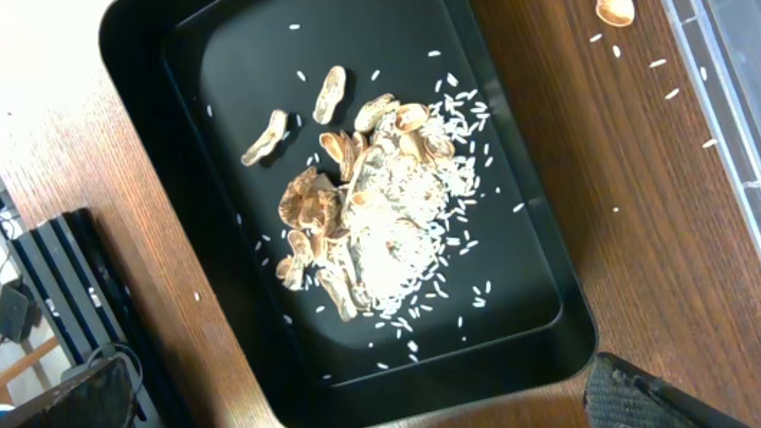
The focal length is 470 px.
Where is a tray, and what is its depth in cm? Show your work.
Location: (233, 42)
Edges: (190, 241), (510, 114)
Span in the image = sqrt((510 - 190)**2 + (241 - 114)**2) = 344 px
Physical span ~ 18.7 cm
Distance from the camera = focal length * physical span / span in the image = 470 * 18.7 / 344 = 25.5 cm
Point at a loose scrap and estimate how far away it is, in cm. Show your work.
Location: (613, 7)
Edges: (596, 6), (633, 6)
Span in the image = 633 - 596 = 37 px
Physical span ~ 1.7 cm
Distance from the camera = focal length * physical span / span in the image = 470 * 1.7 / 37 = 21.6 cm
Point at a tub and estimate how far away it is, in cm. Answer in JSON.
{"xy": [753, 85], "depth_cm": 21.8}
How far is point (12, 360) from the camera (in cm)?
147.7
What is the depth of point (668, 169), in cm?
23.6
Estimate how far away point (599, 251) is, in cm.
25.3
